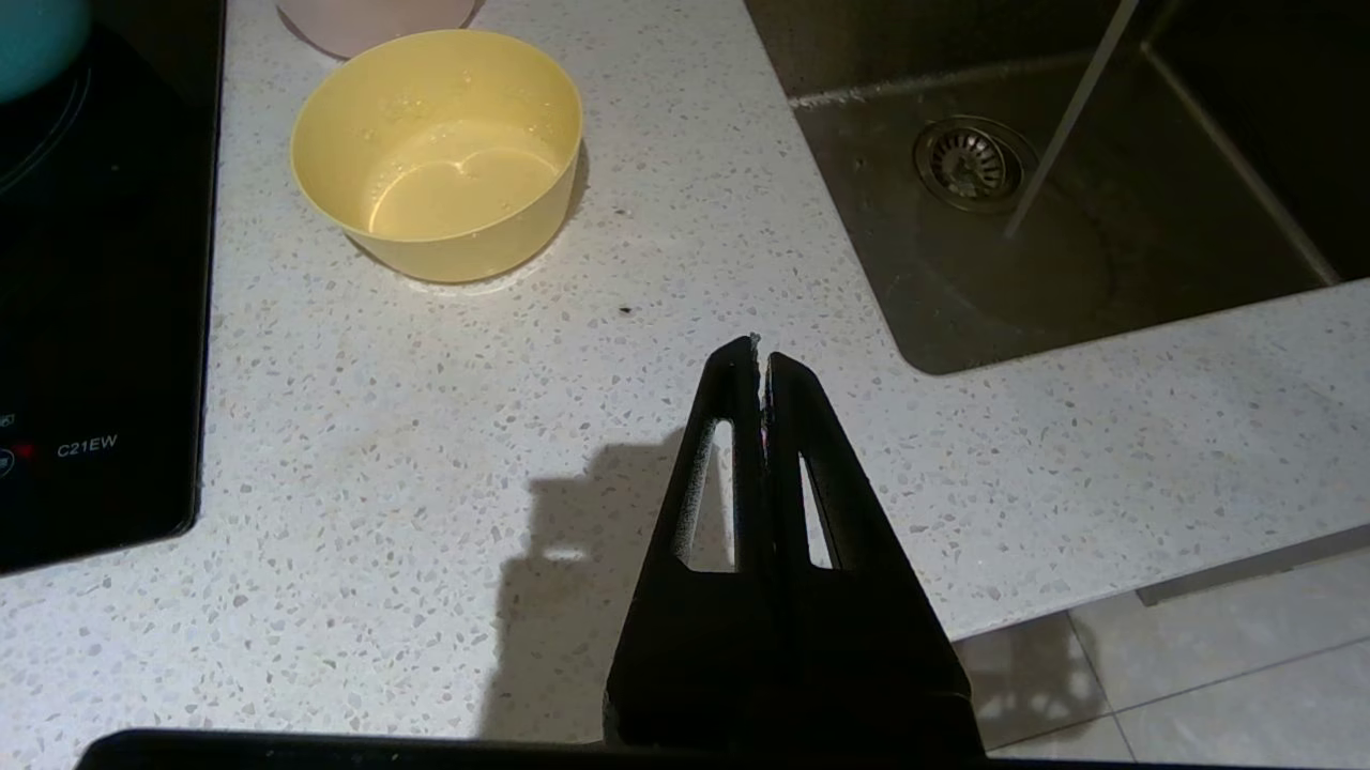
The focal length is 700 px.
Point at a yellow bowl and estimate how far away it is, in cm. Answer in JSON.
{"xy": [438, 150], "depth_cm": 35.7}
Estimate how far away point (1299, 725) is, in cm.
90.6
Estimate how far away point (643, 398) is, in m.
0.295
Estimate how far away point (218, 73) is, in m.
0.382
